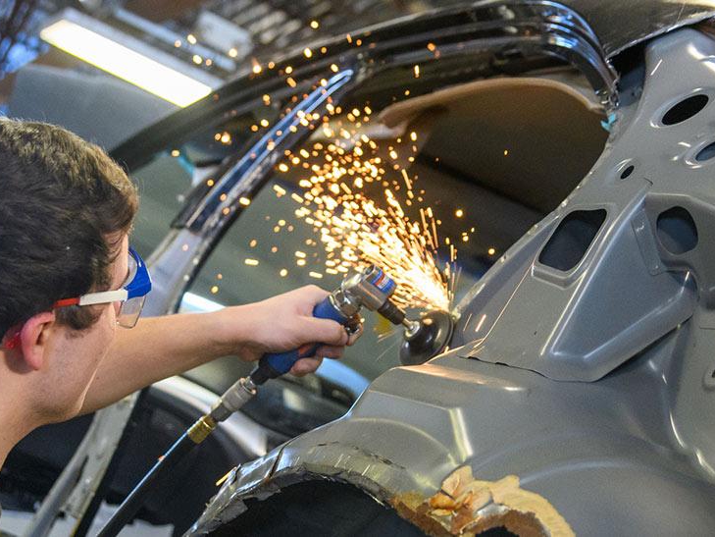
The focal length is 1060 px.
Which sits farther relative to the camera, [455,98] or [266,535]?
[455,98]

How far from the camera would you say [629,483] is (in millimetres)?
1110

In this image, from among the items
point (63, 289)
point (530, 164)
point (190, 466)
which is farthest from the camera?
point (190, 466)

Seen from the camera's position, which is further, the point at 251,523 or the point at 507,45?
the point at 507,45

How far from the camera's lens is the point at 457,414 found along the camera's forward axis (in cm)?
122

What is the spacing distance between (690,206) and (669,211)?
0.23ft

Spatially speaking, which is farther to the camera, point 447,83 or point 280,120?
point 280,120

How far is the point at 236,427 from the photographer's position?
2.34 metres

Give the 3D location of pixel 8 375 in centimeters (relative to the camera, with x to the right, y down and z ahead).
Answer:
(-48, 15, 143)

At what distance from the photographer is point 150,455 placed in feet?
8.51

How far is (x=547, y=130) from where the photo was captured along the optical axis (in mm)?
1994

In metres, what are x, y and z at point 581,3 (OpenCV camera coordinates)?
(0.39, -0.47, 1.91)

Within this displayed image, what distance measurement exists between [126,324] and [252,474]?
375 mm

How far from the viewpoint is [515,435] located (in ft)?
3.88

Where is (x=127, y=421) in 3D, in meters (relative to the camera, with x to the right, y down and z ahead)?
(-0.53, 0.35, 2.39)

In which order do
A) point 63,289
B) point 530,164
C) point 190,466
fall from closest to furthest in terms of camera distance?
point 63,289
point 530,164
point 190,466

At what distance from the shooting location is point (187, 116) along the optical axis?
327 centimetres

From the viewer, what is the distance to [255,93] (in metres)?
2.91

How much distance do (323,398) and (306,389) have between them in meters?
0.07

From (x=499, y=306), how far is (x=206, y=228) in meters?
1.30

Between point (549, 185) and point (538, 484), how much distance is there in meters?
0.89

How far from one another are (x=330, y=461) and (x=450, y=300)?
0.65m

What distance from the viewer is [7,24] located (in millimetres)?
11850
